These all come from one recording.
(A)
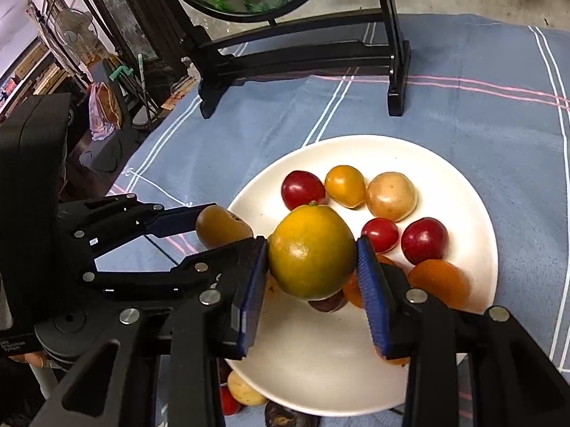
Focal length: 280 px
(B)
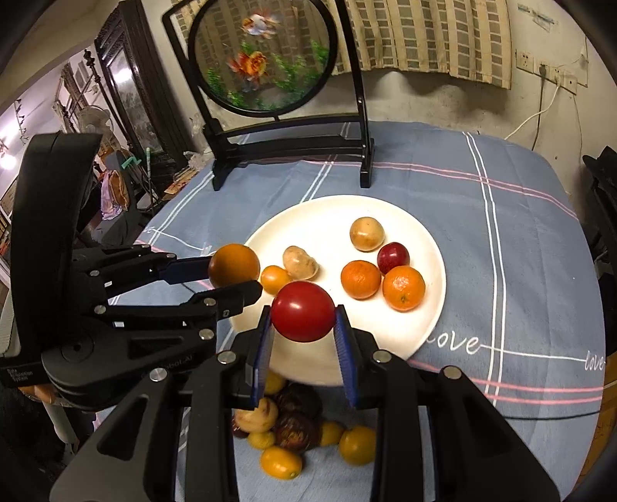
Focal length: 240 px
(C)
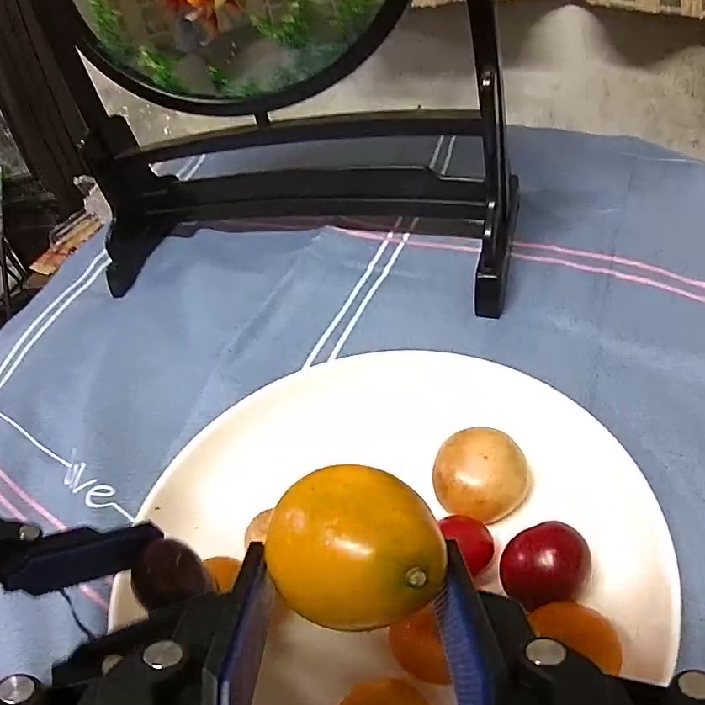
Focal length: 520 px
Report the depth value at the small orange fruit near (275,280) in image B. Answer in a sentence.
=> The camera sees the small orange fruit near (275,280) in image B at a depth of 27.0 centimeters.
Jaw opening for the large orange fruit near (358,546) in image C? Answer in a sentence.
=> The span of the large orange fruit near (358,546) in image C from edge to edge is 3.5 centimeters.
